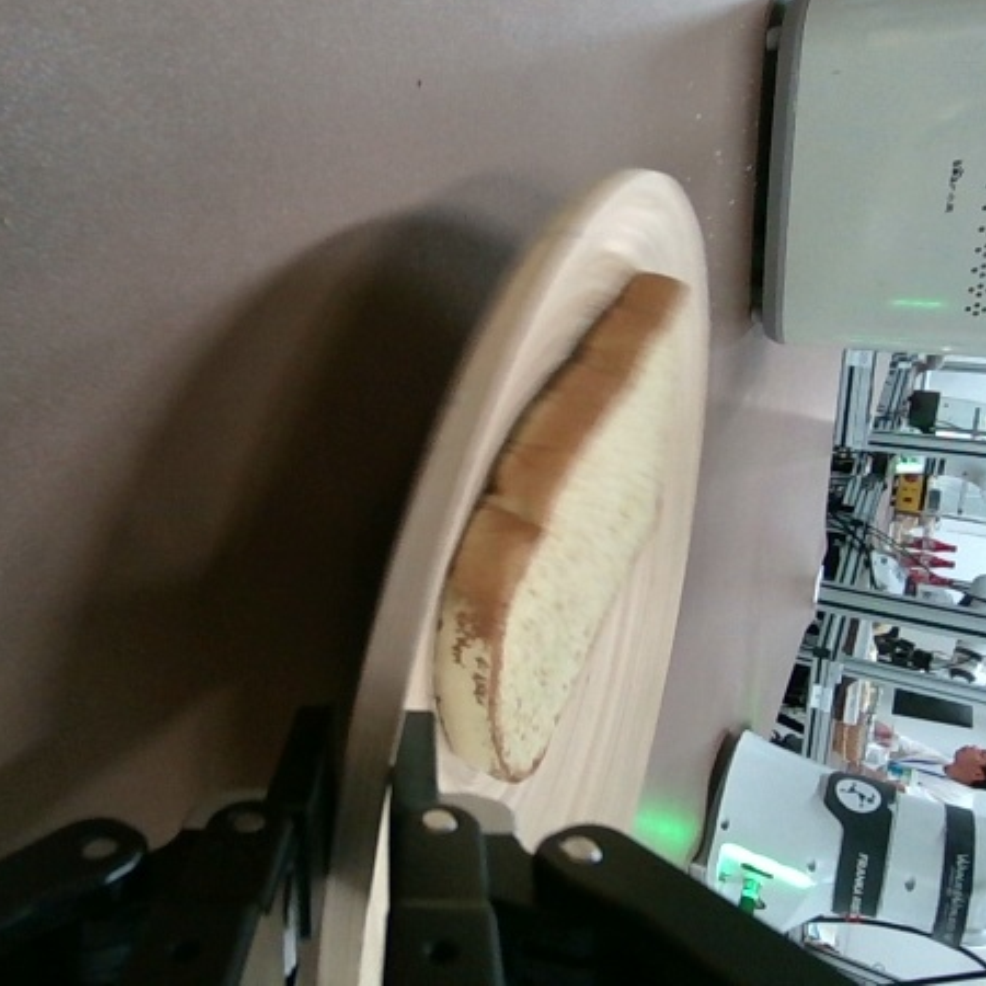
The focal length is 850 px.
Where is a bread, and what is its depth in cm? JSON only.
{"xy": [575, 529], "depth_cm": 21.5}
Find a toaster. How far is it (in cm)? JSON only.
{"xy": [914, 154], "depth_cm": 53.7}
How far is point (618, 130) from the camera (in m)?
0.356
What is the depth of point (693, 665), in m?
0.631
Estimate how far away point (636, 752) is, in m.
0.356
